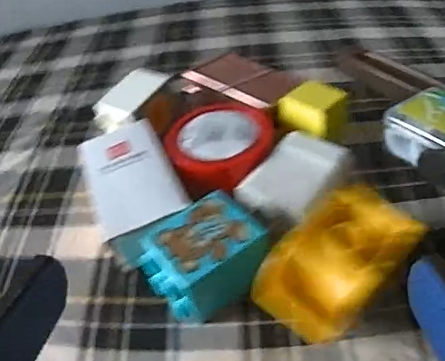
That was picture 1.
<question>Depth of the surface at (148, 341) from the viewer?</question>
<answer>6.3 inches.</answer>
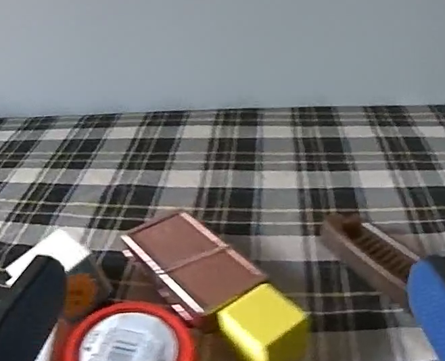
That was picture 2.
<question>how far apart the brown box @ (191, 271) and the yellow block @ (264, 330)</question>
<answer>2.2 inches.</answer>
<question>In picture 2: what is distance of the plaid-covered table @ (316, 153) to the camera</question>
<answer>12.4 inches.</answer>
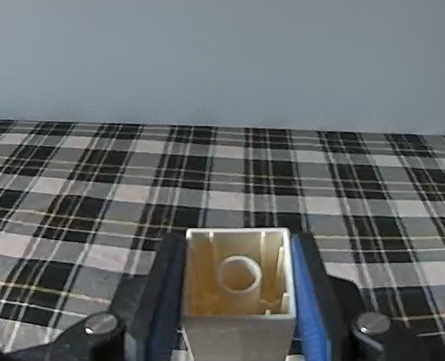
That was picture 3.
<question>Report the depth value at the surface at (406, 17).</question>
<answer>13.1 inches.</answer>
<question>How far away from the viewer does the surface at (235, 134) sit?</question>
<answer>15.0 inches.</answer>
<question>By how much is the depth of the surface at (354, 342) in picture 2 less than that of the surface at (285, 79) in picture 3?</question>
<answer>7.6 inches.</answer>
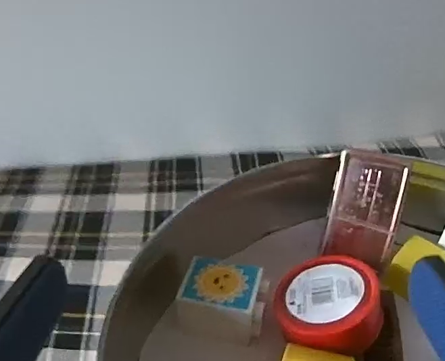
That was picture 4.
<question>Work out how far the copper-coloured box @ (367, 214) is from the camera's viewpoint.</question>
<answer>9.3 inches.</answer>
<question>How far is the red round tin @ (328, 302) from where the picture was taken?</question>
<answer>7.6 inches.</answer>
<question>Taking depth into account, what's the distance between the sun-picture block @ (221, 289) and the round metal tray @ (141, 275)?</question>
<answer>1.8 inches.</answer>
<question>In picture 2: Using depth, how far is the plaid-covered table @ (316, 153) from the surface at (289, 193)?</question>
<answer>2.2 inches.</answer>
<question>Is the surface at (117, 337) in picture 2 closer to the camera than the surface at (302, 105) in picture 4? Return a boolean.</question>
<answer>True</answer>
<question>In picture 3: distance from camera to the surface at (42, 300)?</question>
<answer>8.1 inches.</answer>
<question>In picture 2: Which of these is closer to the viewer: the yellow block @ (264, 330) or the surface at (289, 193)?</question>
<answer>The yellow block @ (264, 330).</answer>
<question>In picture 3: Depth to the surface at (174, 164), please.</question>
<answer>13.1 inches.</answer>
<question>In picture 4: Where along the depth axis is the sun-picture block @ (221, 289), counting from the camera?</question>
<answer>8.3 inches.</answer>
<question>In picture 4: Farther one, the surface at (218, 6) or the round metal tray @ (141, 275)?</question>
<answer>The surface at (218, 6).</answer>
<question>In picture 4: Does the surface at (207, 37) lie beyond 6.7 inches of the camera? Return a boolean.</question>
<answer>True</answer>
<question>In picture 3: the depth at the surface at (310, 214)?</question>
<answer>11.2 inches.</answer>
